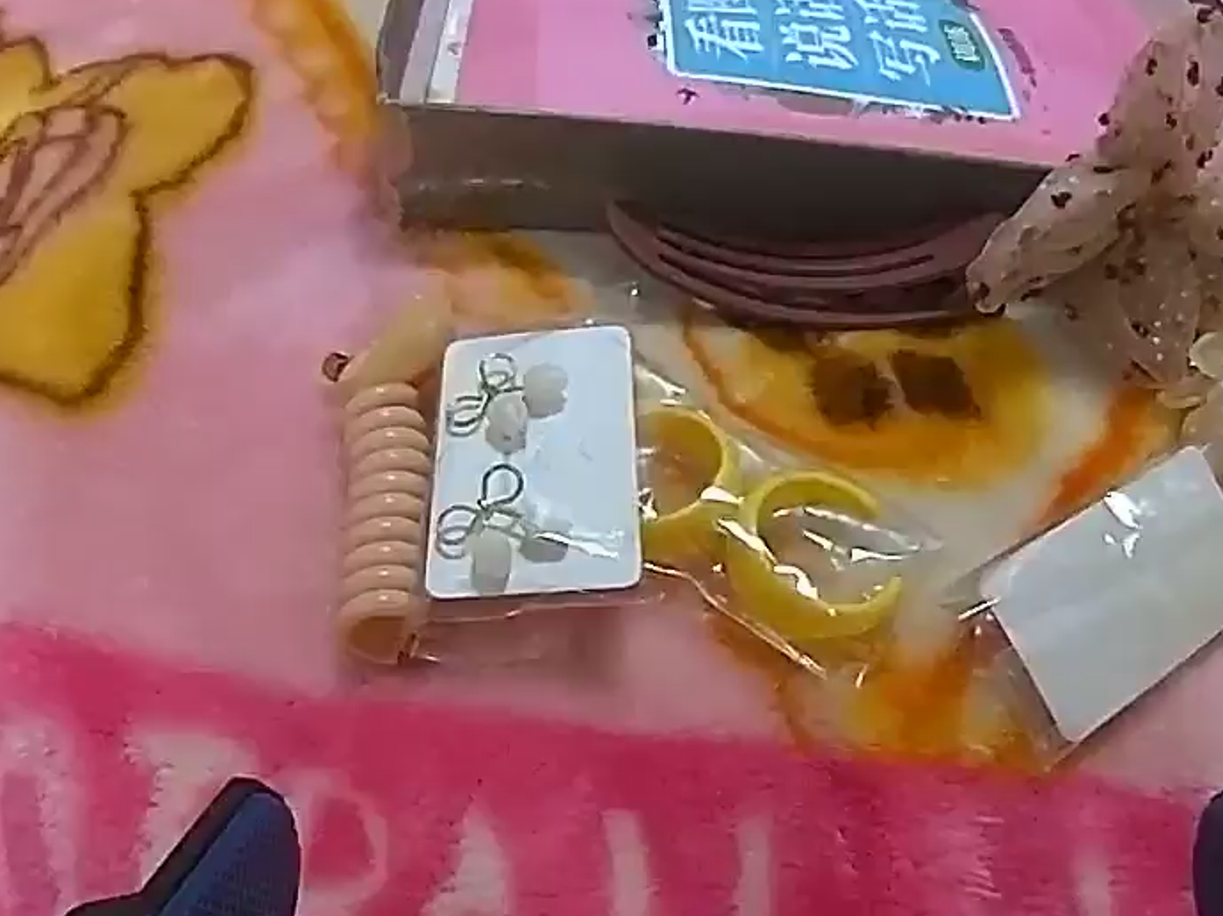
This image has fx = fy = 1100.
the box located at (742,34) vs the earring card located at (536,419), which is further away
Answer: box
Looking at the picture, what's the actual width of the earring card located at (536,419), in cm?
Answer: 4
